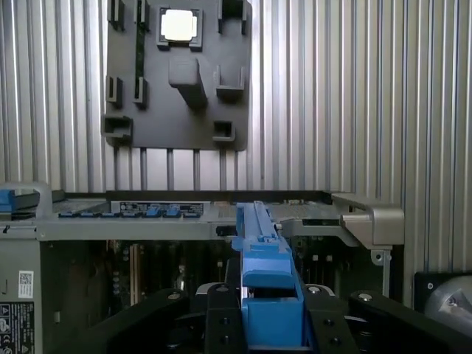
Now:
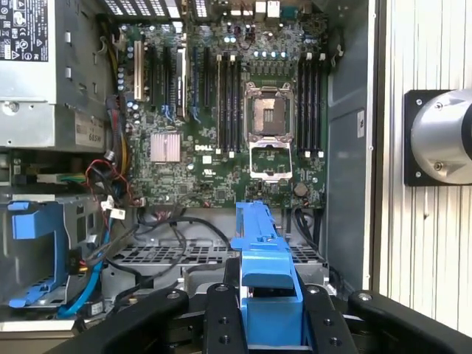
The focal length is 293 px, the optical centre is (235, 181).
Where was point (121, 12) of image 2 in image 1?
hidden
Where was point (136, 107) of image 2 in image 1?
hidden
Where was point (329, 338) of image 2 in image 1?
on the gripper
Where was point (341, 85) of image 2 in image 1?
hidden
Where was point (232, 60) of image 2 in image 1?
hidden
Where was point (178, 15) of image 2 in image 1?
hidden
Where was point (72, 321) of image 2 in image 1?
out of view
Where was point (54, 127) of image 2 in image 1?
out of view
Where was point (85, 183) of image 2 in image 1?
out of view
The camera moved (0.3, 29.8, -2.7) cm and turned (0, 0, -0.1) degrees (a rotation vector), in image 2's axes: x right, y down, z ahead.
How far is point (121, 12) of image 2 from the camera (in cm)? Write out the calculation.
Same point in image 1: hidden, so can't triangulate
Depth by eye ≈ 42.5 cm
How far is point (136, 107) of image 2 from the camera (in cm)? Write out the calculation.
Same point in image 1: hidden, so can't triangulate
Depth by eye ≈ 44.1 cm
